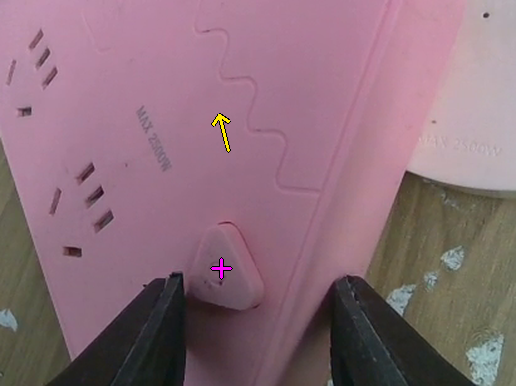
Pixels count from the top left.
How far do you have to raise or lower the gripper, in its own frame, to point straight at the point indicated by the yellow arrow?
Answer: Up by 0.036 meters.
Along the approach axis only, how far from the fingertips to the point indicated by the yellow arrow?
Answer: 0.012 meters.
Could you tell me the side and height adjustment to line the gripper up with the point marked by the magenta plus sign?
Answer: Left by 0.006 meters and up by 0.013 meters.
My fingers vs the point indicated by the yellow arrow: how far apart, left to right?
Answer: Left by 0.007 meters.
